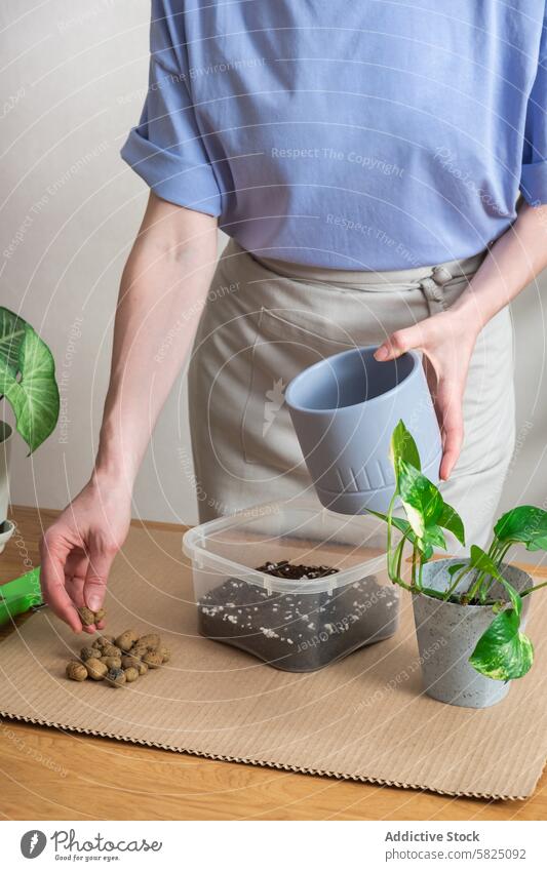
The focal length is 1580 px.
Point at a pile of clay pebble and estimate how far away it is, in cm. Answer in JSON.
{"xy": [116, 655], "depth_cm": 145.1}
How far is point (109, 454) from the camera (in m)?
1.529
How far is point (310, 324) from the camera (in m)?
1.670
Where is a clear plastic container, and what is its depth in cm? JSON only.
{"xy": [291, 603], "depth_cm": 144.8}
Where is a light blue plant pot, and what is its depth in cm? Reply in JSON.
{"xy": [361, 424], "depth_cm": 133.1}
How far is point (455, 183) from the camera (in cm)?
157.4
